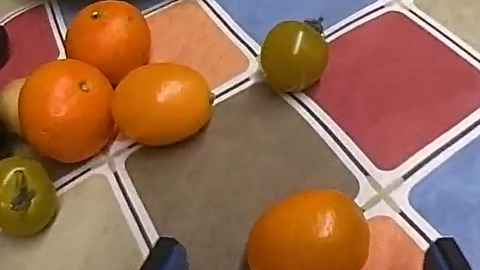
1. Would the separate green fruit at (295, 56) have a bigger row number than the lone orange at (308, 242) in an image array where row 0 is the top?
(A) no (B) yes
A
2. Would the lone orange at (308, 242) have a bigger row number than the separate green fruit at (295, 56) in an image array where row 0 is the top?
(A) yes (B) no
A
